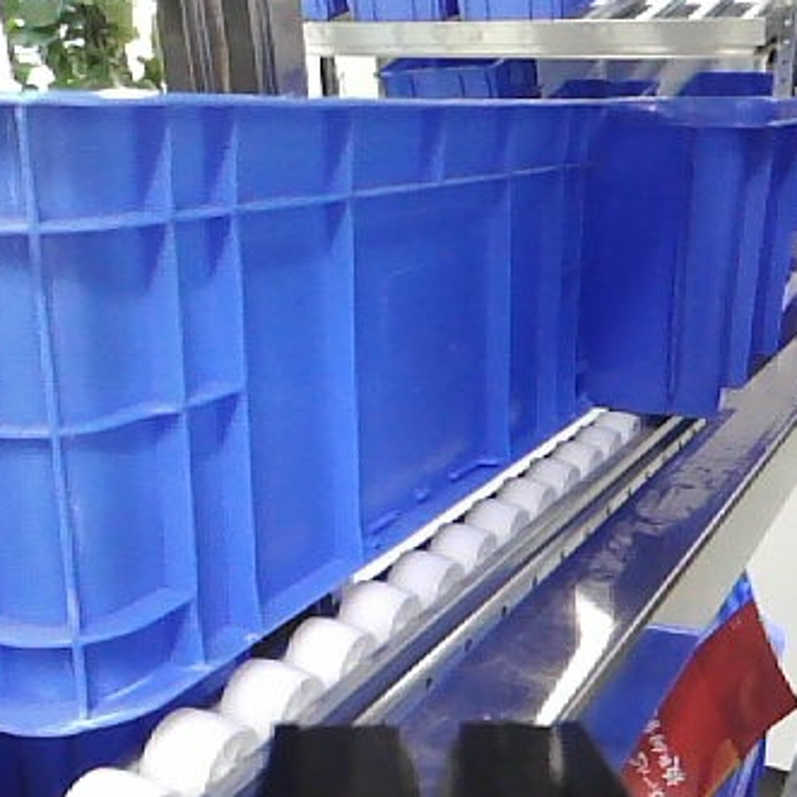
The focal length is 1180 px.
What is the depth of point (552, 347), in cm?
58.4
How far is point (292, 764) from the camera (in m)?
0.103
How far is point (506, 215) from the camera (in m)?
0.507
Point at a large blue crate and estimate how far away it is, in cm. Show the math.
Position in the image: (80, 381)
Opposite edges: (123, 719), (127, 100)
Span in pixels = sqrt((127 - 123)^2 + (719 - 100)^2) = 619 px
True span: about 15.9 cm
Distance = focal length * true span / span in pixels = 1180 * 15.9 / 619 = 30.3 cm
